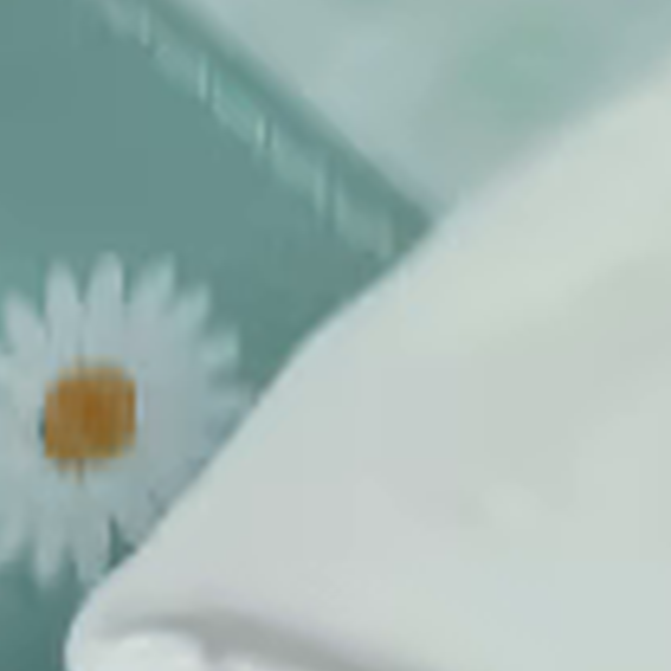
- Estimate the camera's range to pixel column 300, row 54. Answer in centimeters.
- ~55 cm.
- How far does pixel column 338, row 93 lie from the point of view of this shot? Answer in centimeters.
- ~54 cm.
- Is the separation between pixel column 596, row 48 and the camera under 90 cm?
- Yes.
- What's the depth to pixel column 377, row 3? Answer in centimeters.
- ~55 cm.
